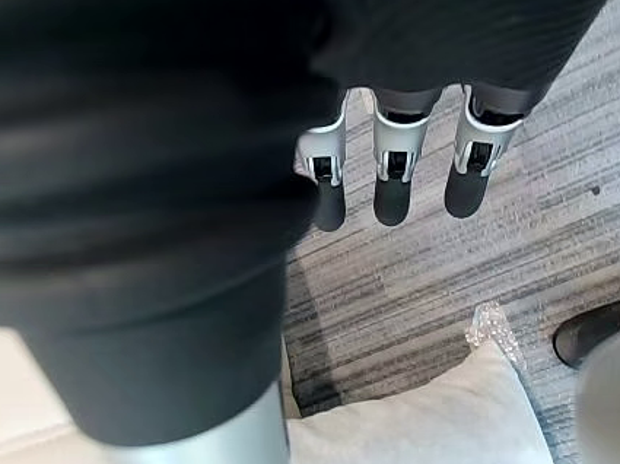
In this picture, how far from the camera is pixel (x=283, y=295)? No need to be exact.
Its depth is about 70 mm.
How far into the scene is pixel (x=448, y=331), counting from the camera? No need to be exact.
Maybe 541 mm.
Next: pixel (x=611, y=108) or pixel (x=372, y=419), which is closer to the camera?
It's pixel (x=372, y=419).
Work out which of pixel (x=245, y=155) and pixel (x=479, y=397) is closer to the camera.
I'd say pixel (x=245, y=155).
